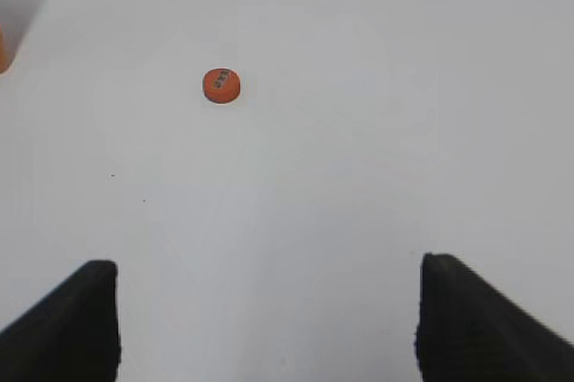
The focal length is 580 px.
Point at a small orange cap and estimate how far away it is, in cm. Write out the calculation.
Position in the image: (221, 81)
Edges: (204, 86), (240, 86)
Span in the image = 240 - 204 = 36 px
Real span ~ 2.8 cm
Depth = focal length * real span / span in the image = 580 * 2.8 / 36 = 45.1 cm
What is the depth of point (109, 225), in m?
0.384
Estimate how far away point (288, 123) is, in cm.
44.5
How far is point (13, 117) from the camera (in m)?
0.440
